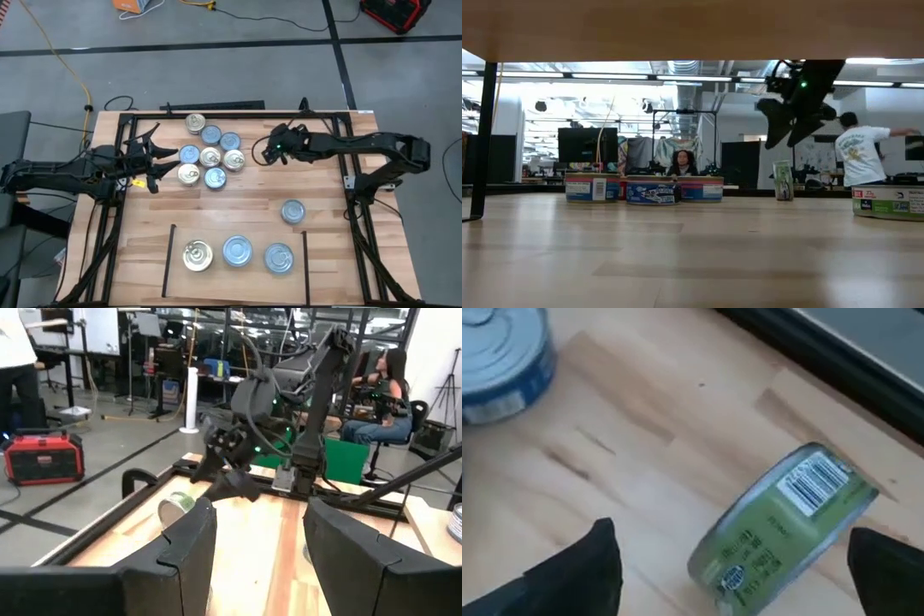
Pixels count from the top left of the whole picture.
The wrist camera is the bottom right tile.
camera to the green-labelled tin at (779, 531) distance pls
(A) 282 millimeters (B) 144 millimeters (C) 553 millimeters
B

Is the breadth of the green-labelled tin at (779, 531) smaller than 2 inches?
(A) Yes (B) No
A

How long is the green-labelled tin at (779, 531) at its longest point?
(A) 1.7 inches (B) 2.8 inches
B

